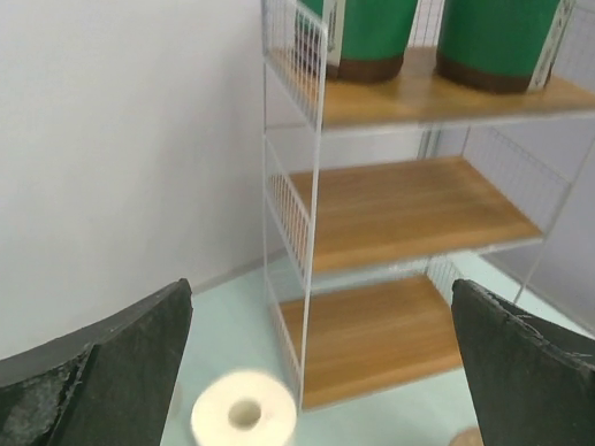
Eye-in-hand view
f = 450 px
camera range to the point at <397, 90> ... 41 cm.
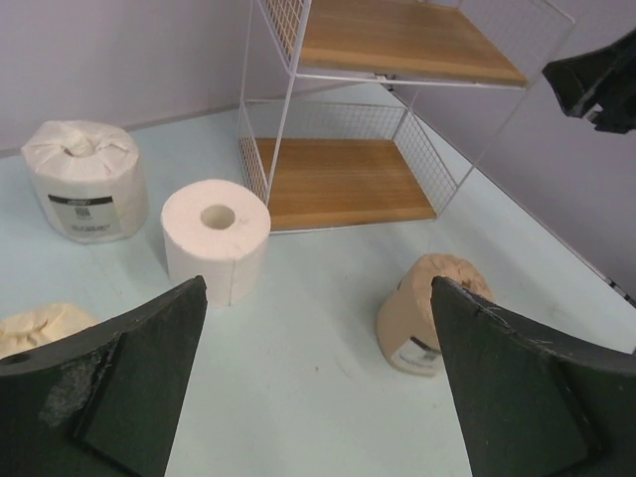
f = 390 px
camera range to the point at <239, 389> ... 41 cm.
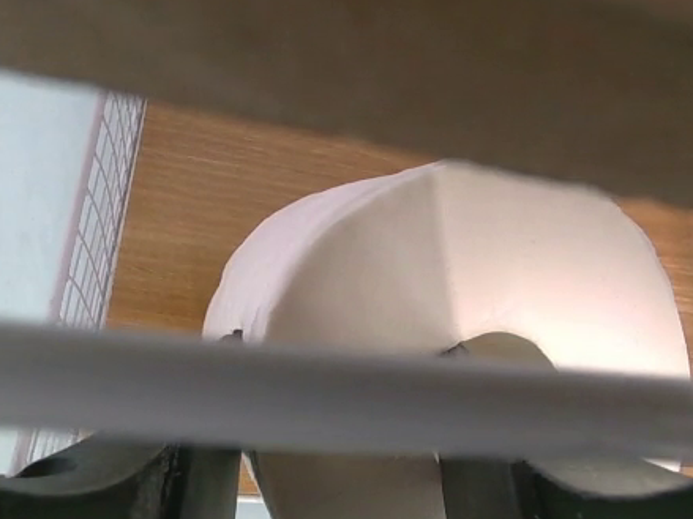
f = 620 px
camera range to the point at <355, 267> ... 12 cm.
